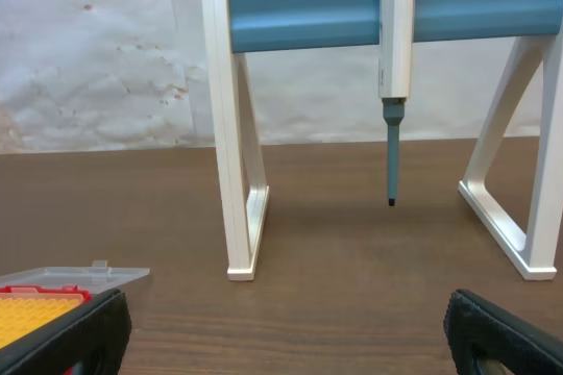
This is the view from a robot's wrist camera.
- How far away from the viewer does the blue bar at (275, 25) sit in inches?
= 10.9
- Which way should the end effector shift to line up with the blue bar at (275, 25), left or right?
= left
- How far up or down in the gripper frame must the TCP shift to be aligned with the blue bar at (275, 25) in inches? Use signs: + is up.
= 2.4
